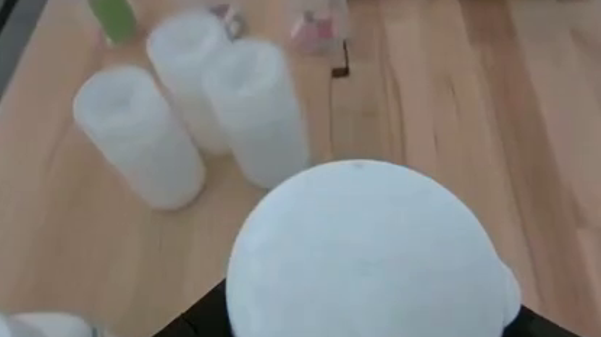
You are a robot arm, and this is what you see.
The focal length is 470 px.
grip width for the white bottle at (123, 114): 0.031 m
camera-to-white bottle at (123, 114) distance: 0.173 m
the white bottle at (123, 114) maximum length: 0.066 m
